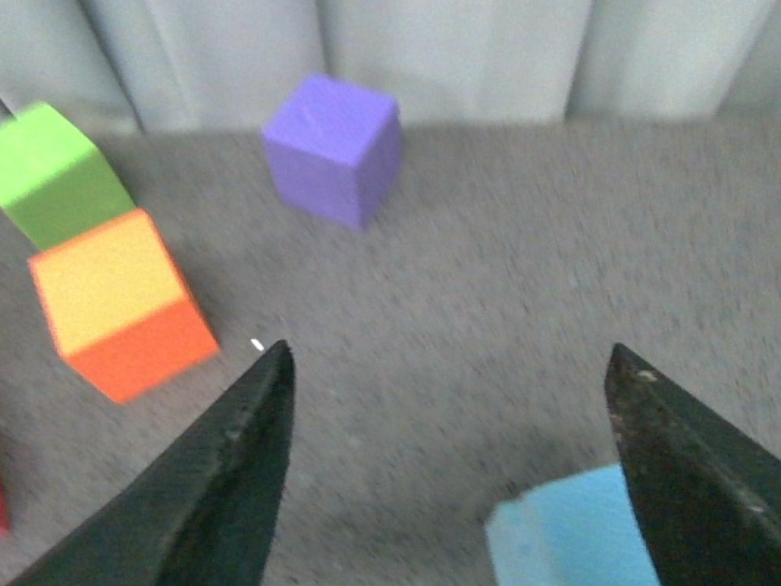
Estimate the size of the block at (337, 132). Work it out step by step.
True span ≈ 8.5 cm
Edges: (309, 210), (355, 85)
Span in the image = √((355 - 309)² + (210 - 85)²) = 133 px
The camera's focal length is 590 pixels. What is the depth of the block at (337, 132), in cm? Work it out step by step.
Depth = focal length × true span / span in the image = 590 × 8.5 / 133 = 37.7 cm
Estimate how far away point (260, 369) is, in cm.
9.1
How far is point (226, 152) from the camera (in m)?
0.425
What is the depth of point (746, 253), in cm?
37.9
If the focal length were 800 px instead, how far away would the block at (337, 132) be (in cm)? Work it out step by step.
Depth = focal length × true span / span in the image = 800 × 8.5 / 133 = 51.1 cm
